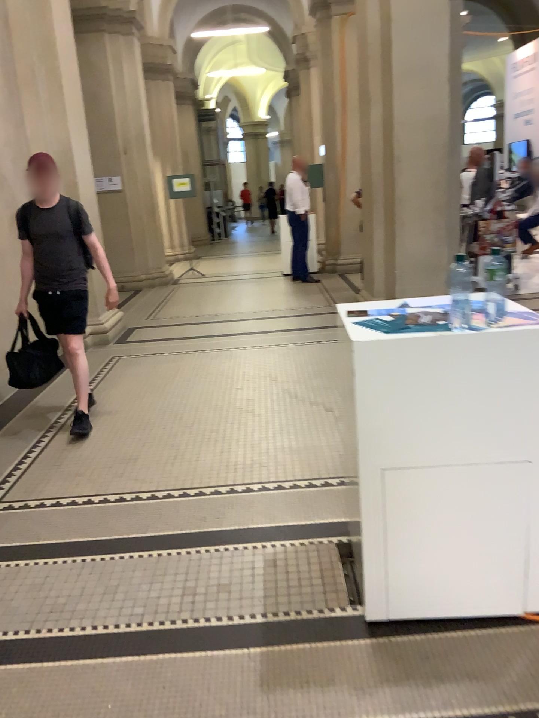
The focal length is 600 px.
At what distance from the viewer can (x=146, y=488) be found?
3070mm

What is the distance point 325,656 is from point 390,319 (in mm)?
1096

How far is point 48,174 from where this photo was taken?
3777mm

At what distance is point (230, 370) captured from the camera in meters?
4.91

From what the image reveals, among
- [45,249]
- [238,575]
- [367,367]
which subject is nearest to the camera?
[367,367]

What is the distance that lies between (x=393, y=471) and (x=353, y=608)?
598mm

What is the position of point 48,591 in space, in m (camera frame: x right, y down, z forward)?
(-0.86, 0.93, 2.32)

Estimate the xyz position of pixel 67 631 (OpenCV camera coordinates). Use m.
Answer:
(-0.70, 0.98, 2.09)

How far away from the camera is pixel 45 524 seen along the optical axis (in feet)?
9.22

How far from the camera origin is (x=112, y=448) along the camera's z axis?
141 inches

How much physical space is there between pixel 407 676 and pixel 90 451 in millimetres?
2342

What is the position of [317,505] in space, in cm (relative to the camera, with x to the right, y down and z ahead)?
(23, 72, 278)

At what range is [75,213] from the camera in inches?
151

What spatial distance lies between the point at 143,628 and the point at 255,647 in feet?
1.34

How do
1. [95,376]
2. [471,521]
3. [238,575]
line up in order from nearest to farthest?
[471,521], [238,575], [95,376]

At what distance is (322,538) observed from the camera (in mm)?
2523

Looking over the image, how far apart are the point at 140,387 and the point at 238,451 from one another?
4.88 feet

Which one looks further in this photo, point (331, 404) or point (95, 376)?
point (95, 376)

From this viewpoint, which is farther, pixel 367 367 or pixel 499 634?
pixel 499 634

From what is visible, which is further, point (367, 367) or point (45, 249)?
point (45, 249)

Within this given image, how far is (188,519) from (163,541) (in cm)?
19

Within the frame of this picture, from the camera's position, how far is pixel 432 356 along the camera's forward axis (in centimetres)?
173

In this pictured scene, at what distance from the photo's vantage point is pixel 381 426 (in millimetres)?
1787
